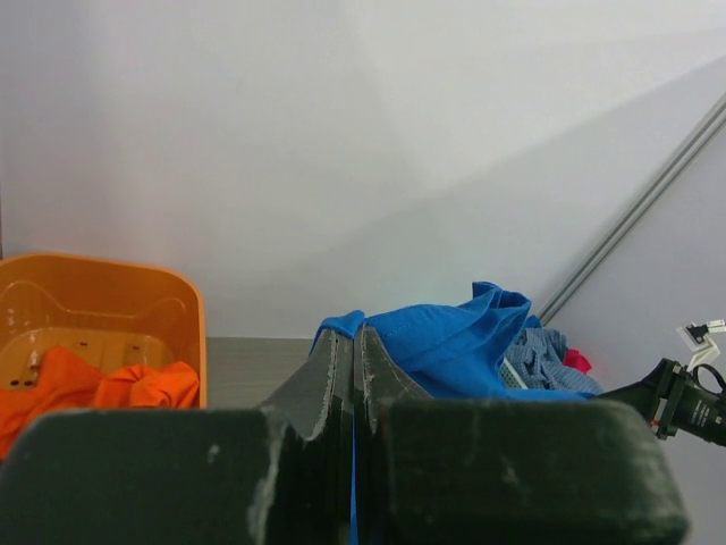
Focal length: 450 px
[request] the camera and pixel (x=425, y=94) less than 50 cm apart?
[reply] no
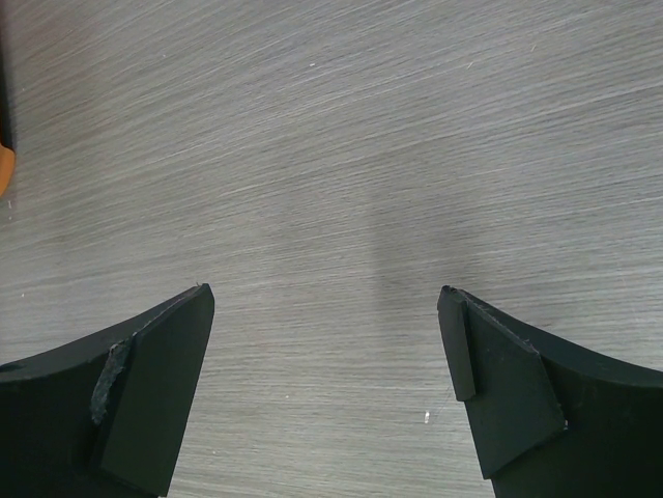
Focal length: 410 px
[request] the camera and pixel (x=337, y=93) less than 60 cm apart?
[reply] yes
